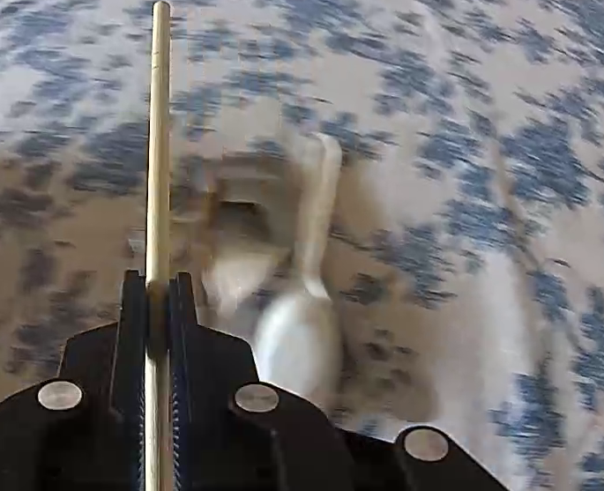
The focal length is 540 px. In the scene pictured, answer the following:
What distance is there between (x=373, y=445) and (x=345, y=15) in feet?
1.13

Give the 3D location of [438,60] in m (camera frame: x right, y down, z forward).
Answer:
(0.092, -0.112, 0.326)

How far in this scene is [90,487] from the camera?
0.07 metres

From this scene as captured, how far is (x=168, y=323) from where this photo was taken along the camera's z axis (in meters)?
0.11

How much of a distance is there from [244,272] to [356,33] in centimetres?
21.8

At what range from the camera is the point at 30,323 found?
8.41 inches

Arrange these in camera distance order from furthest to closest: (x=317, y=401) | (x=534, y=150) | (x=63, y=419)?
(x=534, y=150) → (x=317, y=401) → (x=63, y=419)

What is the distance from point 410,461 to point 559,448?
139 millimetres

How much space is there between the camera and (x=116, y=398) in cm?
7.9

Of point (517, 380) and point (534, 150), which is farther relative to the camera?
point (534, 150)

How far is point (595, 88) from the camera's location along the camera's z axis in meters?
0.30

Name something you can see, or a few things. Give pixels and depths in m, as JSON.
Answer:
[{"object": "single pale chopstick", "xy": [157, 268], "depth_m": 0.123}]

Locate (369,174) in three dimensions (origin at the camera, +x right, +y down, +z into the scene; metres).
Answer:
(0.034, -0.034, 0.267)

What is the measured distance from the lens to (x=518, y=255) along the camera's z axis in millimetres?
232

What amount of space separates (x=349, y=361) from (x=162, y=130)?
113 mm

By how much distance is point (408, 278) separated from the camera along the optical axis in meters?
0.23

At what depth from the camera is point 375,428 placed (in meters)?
0.19

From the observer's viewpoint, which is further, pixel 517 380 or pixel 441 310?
pixel 441 310
